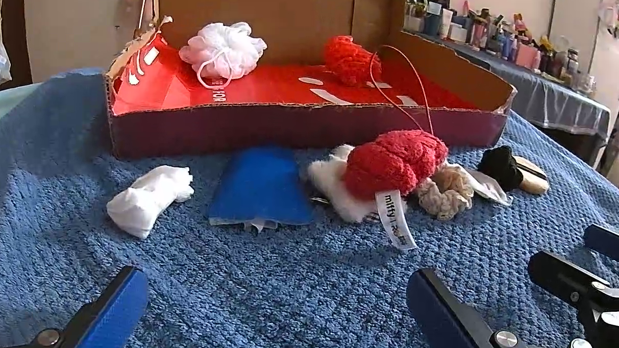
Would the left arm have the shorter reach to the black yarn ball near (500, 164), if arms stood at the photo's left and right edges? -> No.
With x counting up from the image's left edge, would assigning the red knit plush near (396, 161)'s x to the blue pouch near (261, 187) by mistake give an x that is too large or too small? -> Too large.
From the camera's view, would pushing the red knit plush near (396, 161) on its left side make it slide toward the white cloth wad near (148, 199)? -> No.
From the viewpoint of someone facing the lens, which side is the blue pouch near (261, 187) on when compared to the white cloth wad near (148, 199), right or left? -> Left.
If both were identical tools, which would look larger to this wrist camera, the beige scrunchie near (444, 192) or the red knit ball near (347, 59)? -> The beige scrunchie.
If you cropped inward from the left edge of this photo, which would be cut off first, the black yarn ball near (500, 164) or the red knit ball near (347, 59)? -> The red knit ball.
